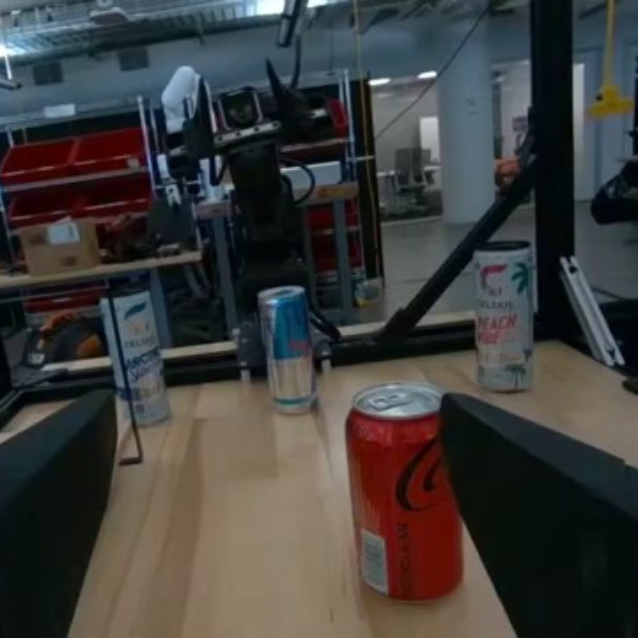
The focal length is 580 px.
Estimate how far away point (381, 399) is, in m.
0.32
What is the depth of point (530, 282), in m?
0.59
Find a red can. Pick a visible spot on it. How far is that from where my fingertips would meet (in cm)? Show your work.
Where the fingertips would meet: pixel (294, 425), depth: about 11.0 cm
Red can: pixel (406, 491), depth: about 31.4 cm
Forward = object depth - fingertip depth = 31.4 - 11.0 = 20.4 cm
Right of the fingertips: about 8.1 cm
Down from the fingertips: about 7.3 cm
Distance = sqrt(forward^2 + right^2 + down^2) = sqrt(20.4^2 + 8.1^2 + 7.3^2) = 23.1 cm
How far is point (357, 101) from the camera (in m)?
3.67
